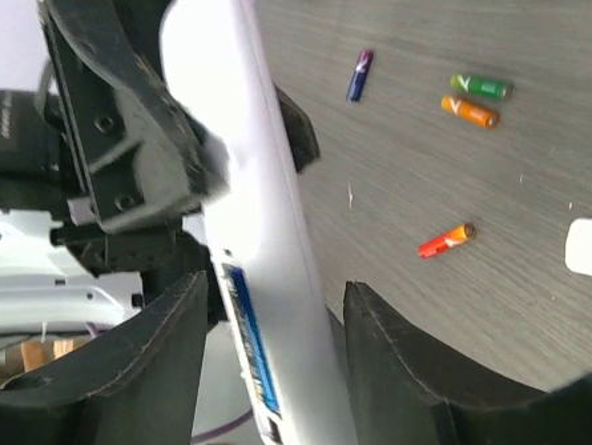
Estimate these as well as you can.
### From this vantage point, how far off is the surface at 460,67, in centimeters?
34.3 centimeters or so.

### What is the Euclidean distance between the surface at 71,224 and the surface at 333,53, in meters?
approx 0.285 meters

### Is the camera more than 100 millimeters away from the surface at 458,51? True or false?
True

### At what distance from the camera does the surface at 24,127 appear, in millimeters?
Maybe 256 millimeters.

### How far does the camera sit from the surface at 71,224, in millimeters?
Around 314 millimeters.

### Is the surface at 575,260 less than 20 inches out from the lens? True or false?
True

